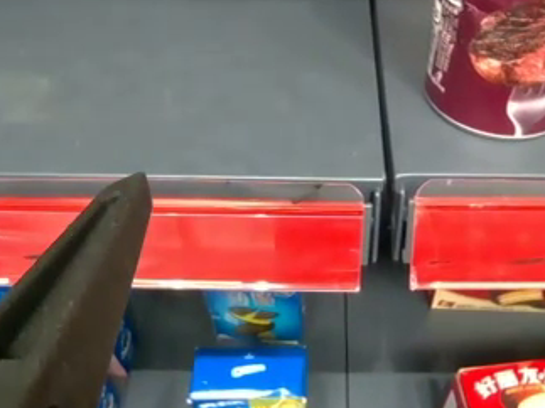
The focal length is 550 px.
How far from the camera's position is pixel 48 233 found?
0.759 feet

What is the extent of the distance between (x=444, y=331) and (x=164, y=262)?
0.450 meters

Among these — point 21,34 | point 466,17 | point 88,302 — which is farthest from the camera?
point 21,34

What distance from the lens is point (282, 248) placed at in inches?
8.70

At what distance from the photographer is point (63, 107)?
0.846 ft

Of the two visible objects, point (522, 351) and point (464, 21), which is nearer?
point (464, 21)

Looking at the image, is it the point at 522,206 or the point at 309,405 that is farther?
the point at 309,405

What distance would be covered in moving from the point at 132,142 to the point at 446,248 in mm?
137

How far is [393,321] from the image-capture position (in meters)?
0.609

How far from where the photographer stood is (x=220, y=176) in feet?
0.731

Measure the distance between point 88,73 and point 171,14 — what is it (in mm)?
58

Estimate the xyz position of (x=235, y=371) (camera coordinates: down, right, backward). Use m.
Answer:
(0.138, -0.029, -0.455)

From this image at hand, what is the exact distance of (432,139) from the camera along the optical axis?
0.226 metres

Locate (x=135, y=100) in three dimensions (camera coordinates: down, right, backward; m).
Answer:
(-0.047, -0.061, -0.257)

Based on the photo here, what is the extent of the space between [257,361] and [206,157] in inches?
10.75

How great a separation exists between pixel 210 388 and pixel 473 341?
301 mm

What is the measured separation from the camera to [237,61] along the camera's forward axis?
0.885ft

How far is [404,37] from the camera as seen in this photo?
0.272 m

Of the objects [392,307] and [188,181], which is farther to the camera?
[392,307]

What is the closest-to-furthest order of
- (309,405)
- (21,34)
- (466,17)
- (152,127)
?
(466,17) < (152,127) < (21,34) < (309,405)

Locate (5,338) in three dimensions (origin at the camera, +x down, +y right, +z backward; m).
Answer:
(0.020, -0.039, -0.084)

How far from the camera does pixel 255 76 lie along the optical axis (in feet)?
0.857

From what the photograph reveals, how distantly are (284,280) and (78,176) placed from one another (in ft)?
0.305
